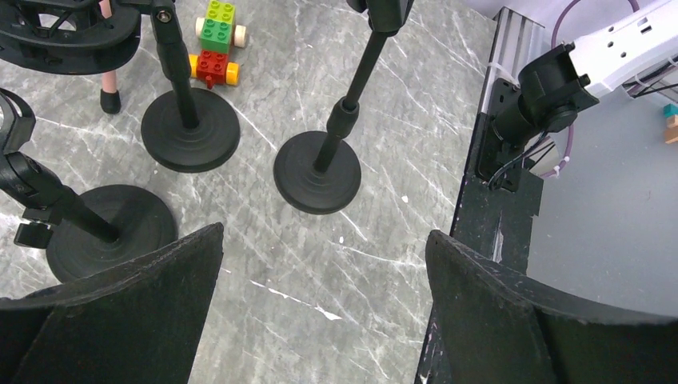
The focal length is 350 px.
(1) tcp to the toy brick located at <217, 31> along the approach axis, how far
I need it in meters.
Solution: 0.337m.
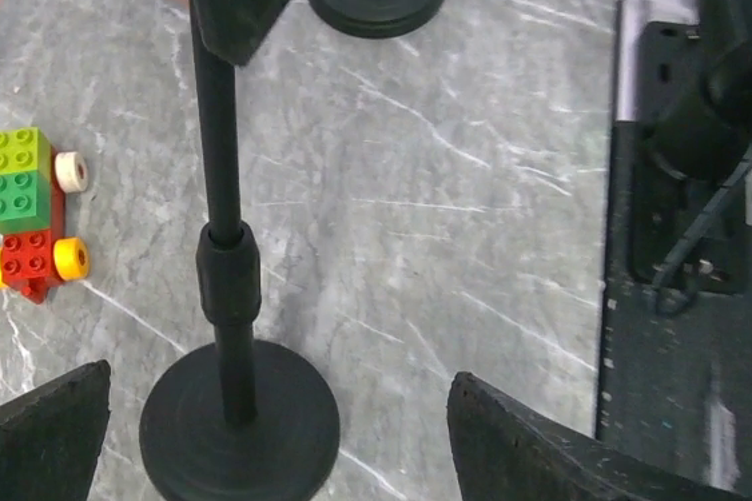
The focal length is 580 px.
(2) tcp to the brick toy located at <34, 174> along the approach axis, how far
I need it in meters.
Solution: 0.211m.
